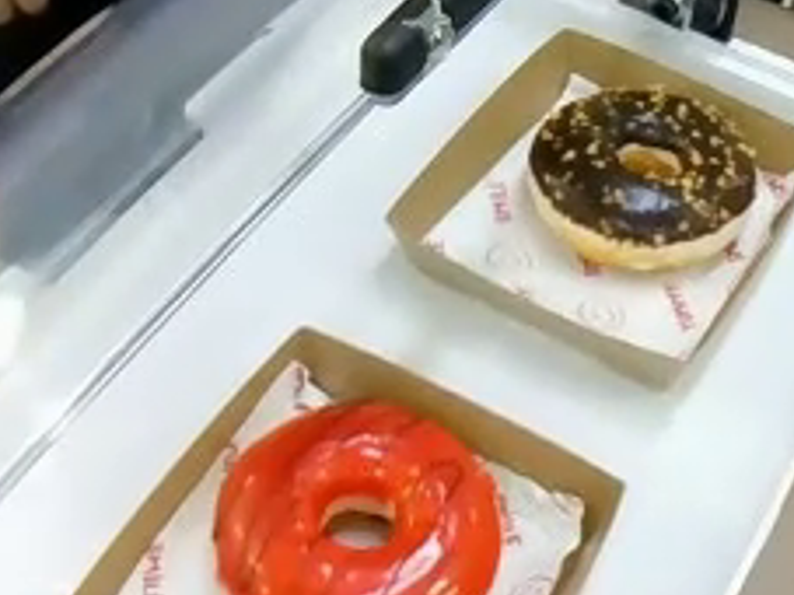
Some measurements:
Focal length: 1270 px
the nut donut at (641,173) width, estimated (centimeters): 9.3
depth reading for the nut donut at (641,173) (centimeters): 51.5
